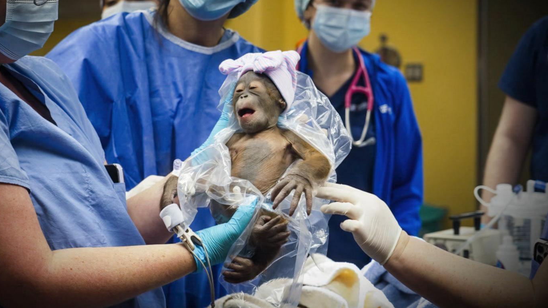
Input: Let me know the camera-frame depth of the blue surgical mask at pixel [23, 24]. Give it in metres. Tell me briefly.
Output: Estimated at 1.55 metres.
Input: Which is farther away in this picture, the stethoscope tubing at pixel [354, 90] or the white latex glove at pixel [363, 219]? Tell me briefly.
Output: The stethoscope tubing is the farther one.
